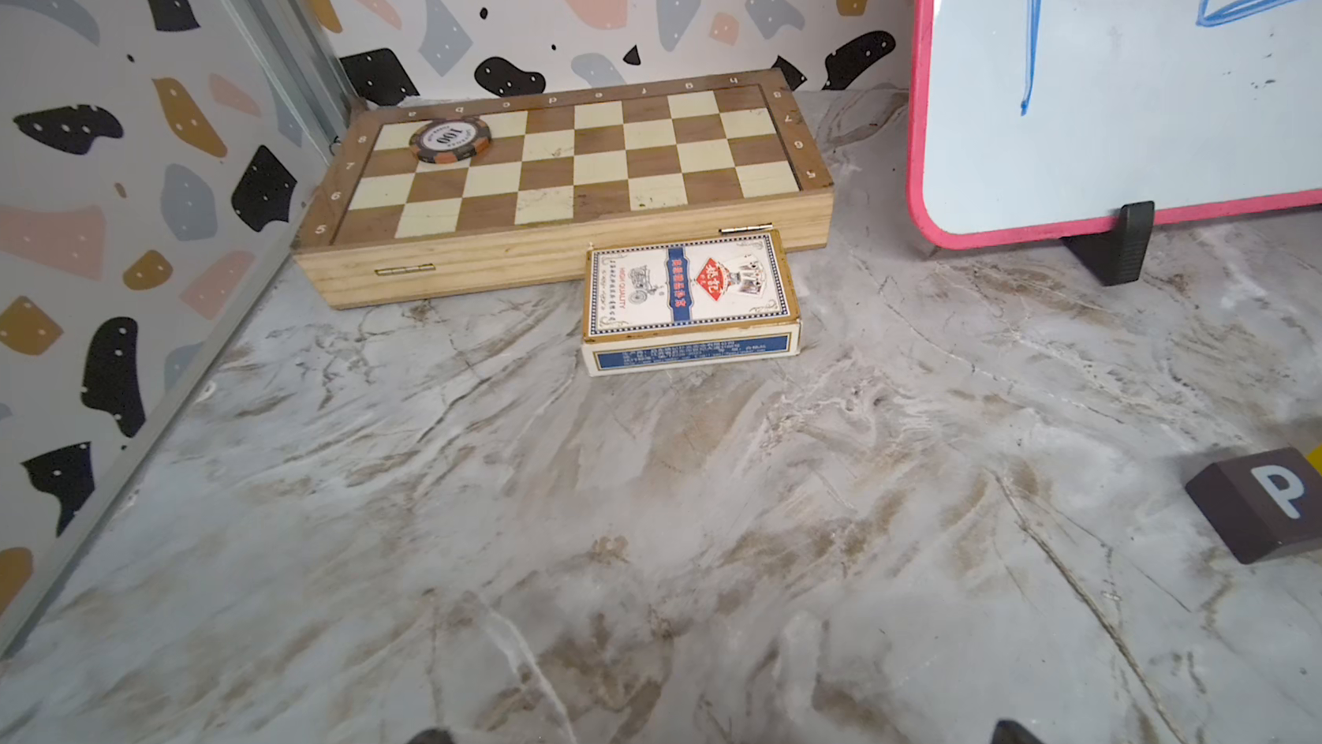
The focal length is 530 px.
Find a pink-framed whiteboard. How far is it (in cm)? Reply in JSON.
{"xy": [1170, 116], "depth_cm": 21.5}
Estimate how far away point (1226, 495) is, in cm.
17.3
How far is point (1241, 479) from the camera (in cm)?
17.2
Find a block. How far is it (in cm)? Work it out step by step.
Location: (1264, 498)
Opposite edges: (1224, 541), (1318, 472)
Size in pixels = √((1318 - 1224)² + (541 - 472)²) = 117 px
Physical size ≈ 3.6 cm
Depth = focal length · physical size / size in pixels = 530 · 3.6 / 117 = 16.3 cm
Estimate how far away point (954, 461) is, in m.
0.20
